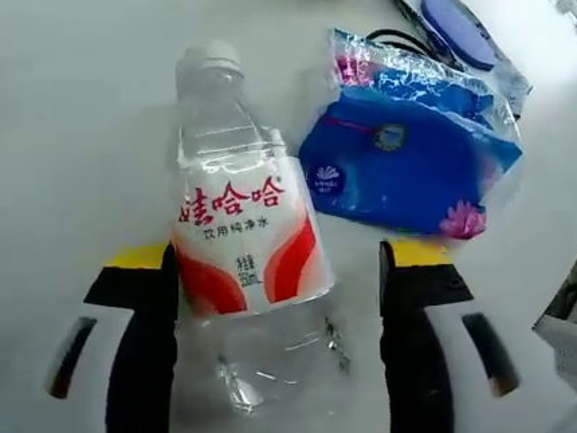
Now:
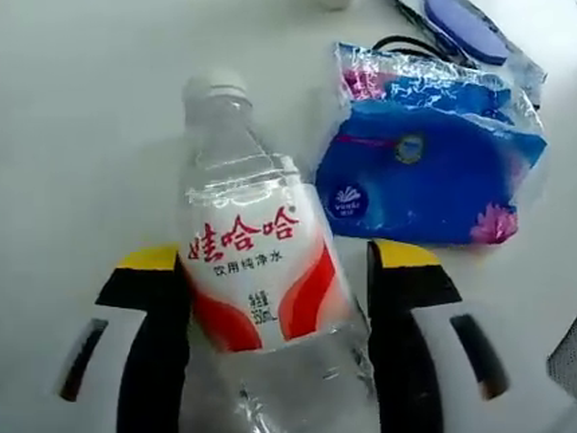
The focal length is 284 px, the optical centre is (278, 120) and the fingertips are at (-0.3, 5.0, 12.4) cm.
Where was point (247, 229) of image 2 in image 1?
[237, 195]
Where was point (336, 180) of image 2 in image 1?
[317, 158]
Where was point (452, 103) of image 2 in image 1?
[436, 101]
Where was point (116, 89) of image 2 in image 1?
[111, 55]
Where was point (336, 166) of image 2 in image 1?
[318, 145]
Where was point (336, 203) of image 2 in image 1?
[315, 179]
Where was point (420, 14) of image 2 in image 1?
[416, 11]
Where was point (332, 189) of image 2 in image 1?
[312, 166]
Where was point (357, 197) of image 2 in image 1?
[336, 176]
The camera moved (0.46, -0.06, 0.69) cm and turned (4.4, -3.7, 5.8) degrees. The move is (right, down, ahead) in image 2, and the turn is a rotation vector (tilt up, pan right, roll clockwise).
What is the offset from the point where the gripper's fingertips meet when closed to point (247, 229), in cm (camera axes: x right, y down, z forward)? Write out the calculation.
Match in image 1: (237, 195)
Lens distortion: small
Corrected for the turn = (237, 195) rotated by (-4.4, 3.7, -5.8) degrees = (264, 221)
Shift in x = 264 − 247 = 17 px
Pixels from centre = 264 − 278 = -14 px
Depth = (focal length × move right − pixels from centre × move ahead) / shift = (284 × 0.46 − (-14) × 0.69) / 17 = (130.64 − (-9.66)) / 17 = 140.3 / 17 = 8.3 cm
Right of the camera ≈ -0.9 cm
Down from the camera ≈ 3.4 cm
Offset = (right, down, depth) − fingertips = (-0.9, 3.4, 8.3) − (-0.3, 5.0, 12.4) = (-0.6, -1.6, -4.1) cm
Is that point where the fingertips would close? maybe
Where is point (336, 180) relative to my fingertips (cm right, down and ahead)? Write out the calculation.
Match in image 1: (317, 158)
Lens distortion: small
Corrected for the turn = (317, 158) rotated by (-4.4, 3.7, -5.8) degrees = (341, 176)
Shift in x = 341 − 336 = 5 px, too small to triangulate
Depth ≈ 13.5 cm
Right of the camera ≈ 2.8 cm
Down from the camera ≈ 3.0 cm
Offset = (right, down, depth) − fingertips = (2.8, 3.0, 13.5) − (-0.3, 5.0, 12.4) = (3.1, -2.0, 1.1) cm
Is that point where the fingertips would close? no
